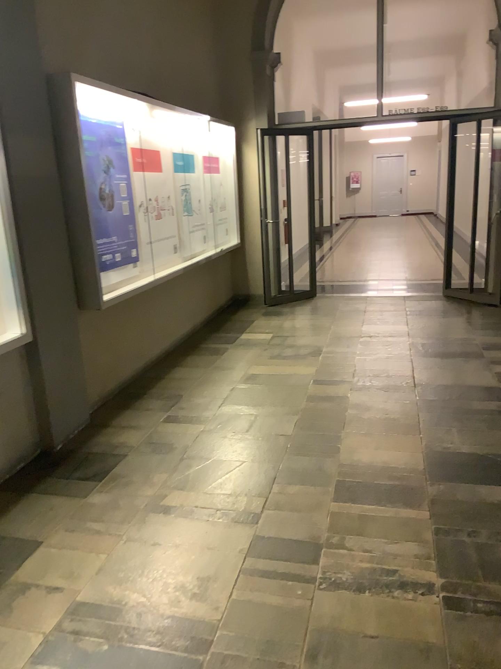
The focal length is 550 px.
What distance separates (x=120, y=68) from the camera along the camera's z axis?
4258mm

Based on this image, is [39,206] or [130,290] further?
[130,290]

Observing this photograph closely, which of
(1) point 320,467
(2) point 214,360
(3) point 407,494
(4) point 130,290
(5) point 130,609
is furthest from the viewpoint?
(2) point 214,360

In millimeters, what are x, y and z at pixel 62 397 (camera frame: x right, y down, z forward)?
(-1138, 426, 3379)

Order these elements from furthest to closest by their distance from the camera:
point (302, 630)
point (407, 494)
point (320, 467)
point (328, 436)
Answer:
point (328, 436)
point (320, 467)
point (407, 494)
point (302, 630)

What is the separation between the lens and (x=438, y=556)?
2252 mm

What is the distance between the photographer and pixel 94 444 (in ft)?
11.3

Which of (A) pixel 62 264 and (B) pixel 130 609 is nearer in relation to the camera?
(B) pixel 130 609

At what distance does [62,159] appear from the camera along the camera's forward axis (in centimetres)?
337

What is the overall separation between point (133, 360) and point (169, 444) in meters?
1.35

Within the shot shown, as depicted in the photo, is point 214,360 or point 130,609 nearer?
point 130,609

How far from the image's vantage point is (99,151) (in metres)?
3.88

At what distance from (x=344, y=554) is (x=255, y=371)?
7.82 feet

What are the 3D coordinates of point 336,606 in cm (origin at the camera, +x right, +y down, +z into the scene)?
(32, 101, 201)

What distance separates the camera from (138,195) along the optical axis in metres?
4.52

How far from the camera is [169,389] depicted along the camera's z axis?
431cm

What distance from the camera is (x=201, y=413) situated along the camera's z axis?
3812mm

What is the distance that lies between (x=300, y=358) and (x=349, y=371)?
53 cm

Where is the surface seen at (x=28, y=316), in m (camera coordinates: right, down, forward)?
(-1.21, -0.06, 3.03)

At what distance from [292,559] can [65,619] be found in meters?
0.89

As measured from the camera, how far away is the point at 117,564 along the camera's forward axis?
2.29 metres

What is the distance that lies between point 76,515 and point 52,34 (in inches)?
110

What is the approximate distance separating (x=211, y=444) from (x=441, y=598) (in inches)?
64.1
